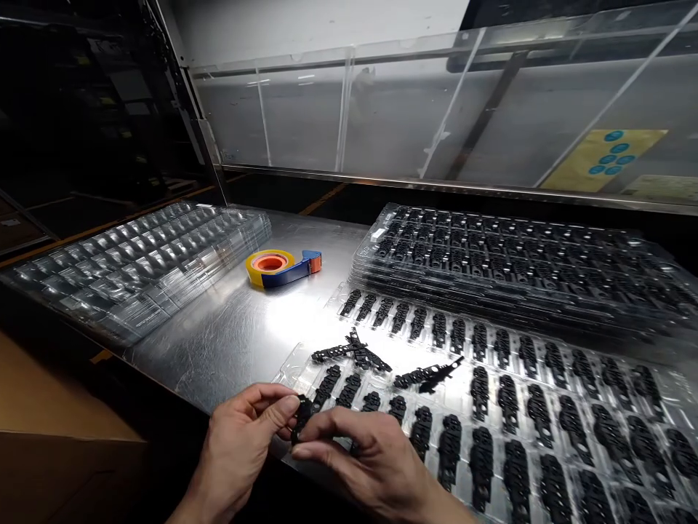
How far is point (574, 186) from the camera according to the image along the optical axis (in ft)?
1.883

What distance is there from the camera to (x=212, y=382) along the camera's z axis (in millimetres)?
301

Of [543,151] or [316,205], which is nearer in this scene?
[543,151]

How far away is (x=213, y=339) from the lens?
13.97 inches

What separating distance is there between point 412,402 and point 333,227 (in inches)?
22.29

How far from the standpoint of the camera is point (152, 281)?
13.08 inches

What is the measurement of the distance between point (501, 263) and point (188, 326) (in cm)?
58.4

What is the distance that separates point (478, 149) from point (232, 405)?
0.715m

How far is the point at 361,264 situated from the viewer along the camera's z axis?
46.5cm

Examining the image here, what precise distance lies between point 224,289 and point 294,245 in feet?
0.808

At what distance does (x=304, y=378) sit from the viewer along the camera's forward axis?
1.064 feet

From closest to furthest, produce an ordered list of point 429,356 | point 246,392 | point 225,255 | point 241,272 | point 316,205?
1. point 246,392
2. point 429,356
3. point 225,255
4. point 241,272
5. point 316,205

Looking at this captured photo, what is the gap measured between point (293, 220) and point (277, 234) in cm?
10.2

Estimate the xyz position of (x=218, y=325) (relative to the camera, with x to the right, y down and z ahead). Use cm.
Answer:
(-24.0, 15.7, 37.9)

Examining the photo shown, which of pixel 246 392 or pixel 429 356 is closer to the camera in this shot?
pixel 246 392

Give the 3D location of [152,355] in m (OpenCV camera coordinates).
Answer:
(-0.325, 0.209, 0.314)

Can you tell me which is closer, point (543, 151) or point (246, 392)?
point (246, 392)

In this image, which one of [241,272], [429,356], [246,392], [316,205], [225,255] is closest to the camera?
[246,392]

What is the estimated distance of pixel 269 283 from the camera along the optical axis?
46.4cm

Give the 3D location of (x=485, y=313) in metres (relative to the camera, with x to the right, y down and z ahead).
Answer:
(0.228, 0.119, 0.468)

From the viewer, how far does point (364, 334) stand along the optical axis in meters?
0.420

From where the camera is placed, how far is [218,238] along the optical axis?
0.466 m

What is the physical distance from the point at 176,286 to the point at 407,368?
0.427 metres
